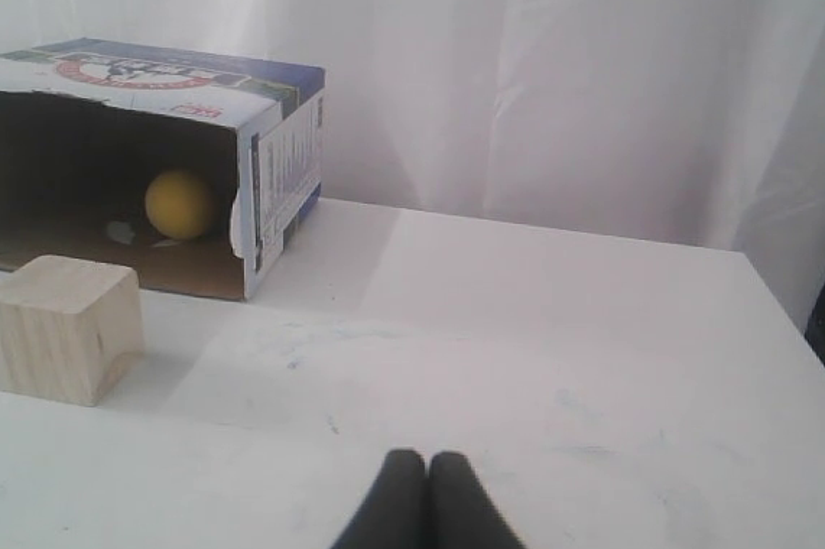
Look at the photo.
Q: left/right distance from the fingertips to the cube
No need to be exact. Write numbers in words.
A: nineteen centimetres left
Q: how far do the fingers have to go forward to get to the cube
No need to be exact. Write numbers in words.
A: twenty-six centimetres
